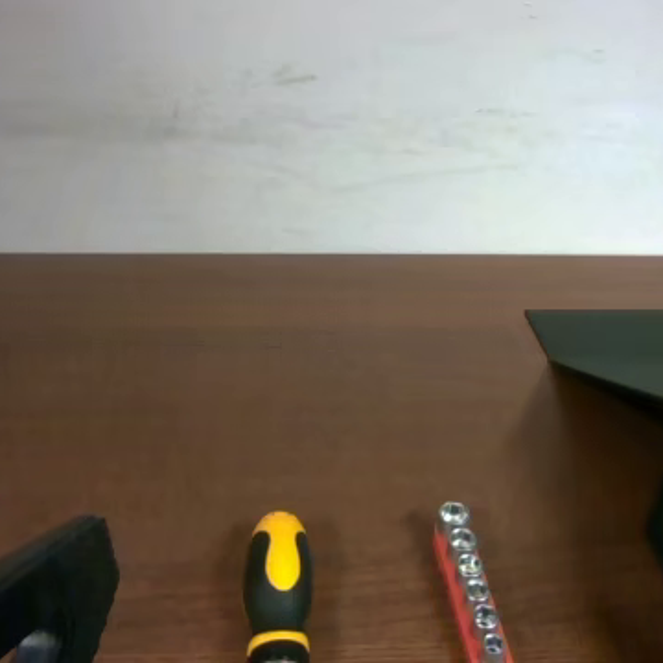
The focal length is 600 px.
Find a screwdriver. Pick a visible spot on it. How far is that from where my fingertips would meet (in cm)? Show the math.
Where the fingertips would meet: at (395, 544), depth: about 9.5 cm
Screwdriver: at (279, 571), depth: about 25.2 cm
Ahead = object depth - fingertip depth = 25.2 - 9.5 = 15.7 cm
Right of the fingertips: about -5.1 cm
Down from the fingertips: about 6.7 cm
Distance = sqrt(ahead^2 + right^2 + down^2) = sqrt(15.7^2 + (-5.1)^2 + 6.7^2) = 17.8 cm
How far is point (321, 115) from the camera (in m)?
0.547
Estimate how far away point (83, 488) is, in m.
0.327
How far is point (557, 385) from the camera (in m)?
0.434
